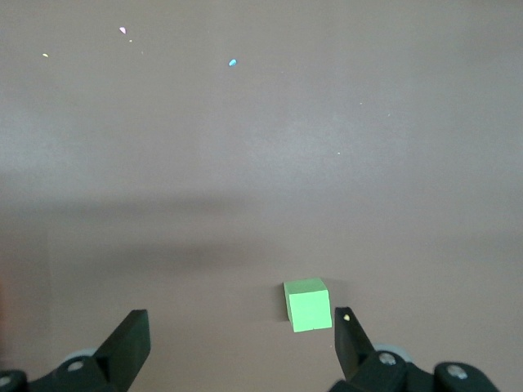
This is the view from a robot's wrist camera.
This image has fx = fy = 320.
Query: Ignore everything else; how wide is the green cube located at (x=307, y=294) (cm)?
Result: 6.3 centimeters
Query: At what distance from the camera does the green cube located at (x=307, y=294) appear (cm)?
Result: 47.2 centimeters
